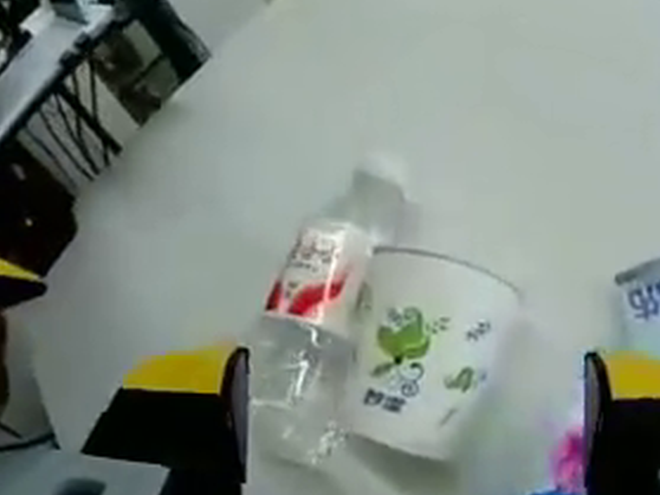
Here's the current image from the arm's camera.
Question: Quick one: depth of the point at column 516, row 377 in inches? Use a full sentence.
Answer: The point at column 516, row 377 appears at a camera distance of 9 inches.

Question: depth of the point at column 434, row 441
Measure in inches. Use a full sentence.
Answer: The point at column 434, row 441 appears at a camera distance of 7 inches.

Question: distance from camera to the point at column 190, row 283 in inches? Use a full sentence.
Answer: The point at column 190, row 283 is at a depth of 15 inches.

